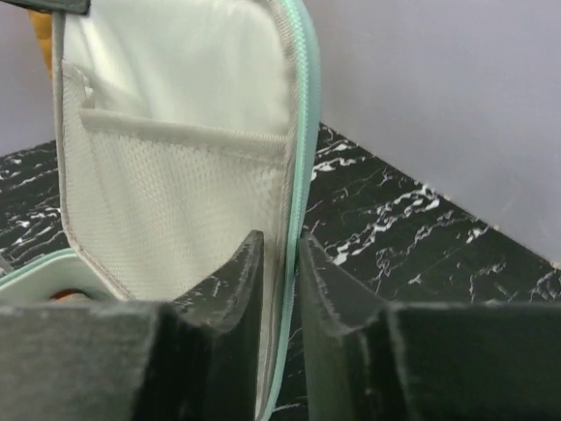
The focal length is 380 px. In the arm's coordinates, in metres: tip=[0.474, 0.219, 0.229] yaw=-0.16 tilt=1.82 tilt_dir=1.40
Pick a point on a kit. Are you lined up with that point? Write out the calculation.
Kit: pixel (187, 73)
Going straight down, the gripper lands at: (281, 242)
Error right in the image ≈ -0.043 m
Error up in the image ≈ 0.067 m
Image right, in the arm's axes = (cos(yaw), sin(yaw)) = (cos(-0.16), sin(-0.16)) = (0.987, -0.159)
Image up, in the arm's axes = (-sin(yaw), cos(yaw)) = (0.159, 0.987)
Move = error right · image right + error up · image up = -0.043 · (0.987, -0.159) + 0.067 · (0.159, 0.987) = (-0.032, 0.073) m
Target = tip + move = (0.474, 0.219) + (-0.032, 0.073) = (0.442, 0.292) m
Distance to move = √((-0.032)² + 0.073²) = 0.080 m
Lined up (within 0.02 m)? 0.080 ≥ 0.02, so no
